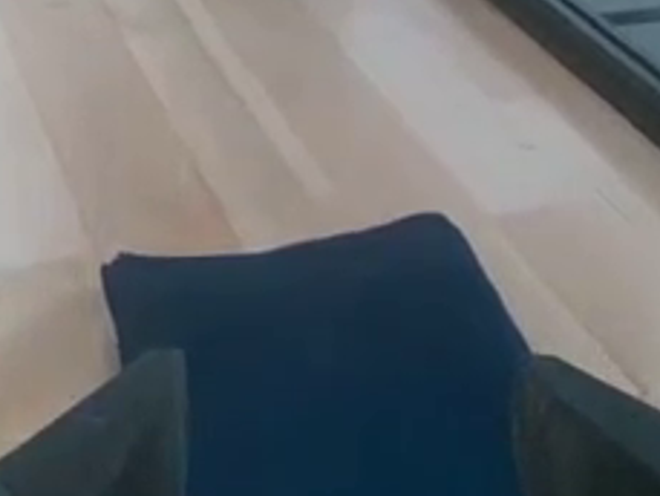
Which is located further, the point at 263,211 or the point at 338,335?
the point at 263,211

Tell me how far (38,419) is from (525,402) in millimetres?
175

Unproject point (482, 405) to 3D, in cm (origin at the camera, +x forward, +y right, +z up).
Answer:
(25.9, 4.1, -4.3)

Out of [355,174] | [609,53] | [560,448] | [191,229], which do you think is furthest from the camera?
[609,53]

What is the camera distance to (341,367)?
0.26 meters

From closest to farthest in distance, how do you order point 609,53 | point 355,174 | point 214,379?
point 214,379
point 355,174
point 609,53

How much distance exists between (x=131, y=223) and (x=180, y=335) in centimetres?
7.2

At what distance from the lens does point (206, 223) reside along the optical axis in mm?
321

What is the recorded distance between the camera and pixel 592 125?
415mm

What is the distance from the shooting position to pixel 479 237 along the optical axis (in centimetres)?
34.2

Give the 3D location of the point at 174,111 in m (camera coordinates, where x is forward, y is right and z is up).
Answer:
(0.370, -0.062, 0.054)

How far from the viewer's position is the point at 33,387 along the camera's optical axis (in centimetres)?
25.4

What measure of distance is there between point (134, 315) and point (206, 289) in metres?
0.02

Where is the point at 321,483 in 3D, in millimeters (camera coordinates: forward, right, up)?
(231, -3, -58)

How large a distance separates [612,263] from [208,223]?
14.4cm

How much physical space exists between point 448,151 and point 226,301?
0.478 ft

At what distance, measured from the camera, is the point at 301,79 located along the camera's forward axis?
1.329ft

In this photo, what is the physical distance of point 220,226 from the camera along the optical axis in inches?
12.64

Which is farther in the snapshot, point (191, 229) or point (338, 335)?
point (191, 229)

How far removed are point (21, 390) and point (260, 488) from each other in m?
0.07

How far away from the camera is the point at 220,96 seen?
1.261 feet

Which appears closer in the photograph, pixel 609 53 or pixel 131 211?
pixel 131 211

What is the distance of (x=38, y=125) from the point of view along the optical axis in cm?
34.7
